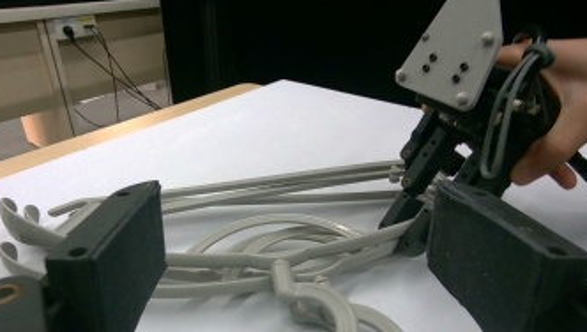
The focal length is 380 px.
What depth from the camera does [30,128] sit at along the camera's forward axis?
6.096 feet

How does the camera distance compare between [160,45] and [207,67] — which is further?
[160,45]

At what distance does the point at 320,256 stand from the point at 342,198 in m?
0.106

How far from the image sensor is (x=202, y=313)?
9.47 inches

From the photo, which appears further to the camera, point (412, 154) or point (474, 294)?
point (412, 154)

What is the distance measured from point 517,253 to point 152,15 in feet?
6.467

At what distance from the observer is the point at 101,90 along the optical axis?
1.677 metres

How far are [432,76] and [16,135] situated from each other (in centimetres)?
240.6

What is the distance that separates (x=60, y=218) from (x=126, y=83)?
1.602 meters

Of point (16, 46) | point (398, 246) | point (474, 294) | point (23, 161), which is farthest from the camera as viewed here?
point (16, 46)

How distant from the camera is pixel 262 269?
0.800ft

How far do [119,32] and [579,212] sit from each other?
5.861 feet

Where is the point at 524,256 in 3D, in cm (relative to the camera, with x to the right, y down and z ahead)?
(4.3, 1.7, 7.3)

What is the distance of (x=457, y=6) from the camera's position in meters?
0.227

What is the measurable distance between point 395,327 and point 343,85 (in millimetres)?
1071

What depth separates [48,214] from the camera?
321 mm

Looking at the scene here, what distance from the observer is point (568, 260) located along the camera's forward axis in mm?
68

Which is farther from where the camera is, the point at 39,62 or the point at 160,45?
the point at 160,45

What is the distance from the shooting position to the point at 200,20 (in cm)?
148.7

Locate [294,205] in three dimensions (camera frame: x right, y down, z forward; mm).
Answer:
(0, 37, 352)

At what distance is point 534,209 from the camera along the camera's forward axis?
366 millimetres

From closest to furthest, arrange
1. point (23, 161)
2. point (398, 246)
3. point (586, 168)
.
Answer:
point (398, 246) < point (586, 168) < point (23, 161)

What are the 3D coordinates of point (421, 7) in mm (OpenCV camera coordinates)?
(322, -400, 1001)
